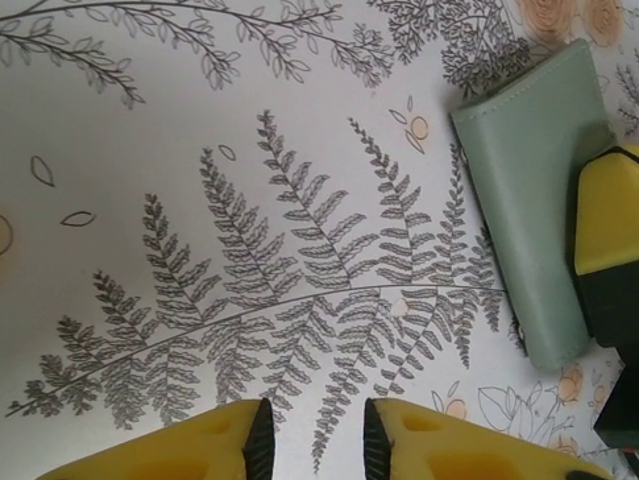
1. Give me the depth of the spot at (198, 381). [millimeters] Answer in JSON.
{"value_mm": 128}
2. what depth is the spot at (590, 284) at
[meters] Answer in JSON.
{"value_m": 0.181}
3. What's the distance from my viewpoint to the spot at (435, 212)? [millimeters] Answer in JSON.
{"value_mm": 172}
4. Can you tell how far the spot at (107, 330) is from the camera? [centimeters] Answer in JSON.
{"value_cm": 11.5}
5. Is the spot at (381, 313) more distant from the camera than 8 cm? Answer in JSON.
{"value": true}
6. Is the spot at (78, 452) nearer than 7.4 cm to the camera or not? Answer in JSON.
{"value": false}
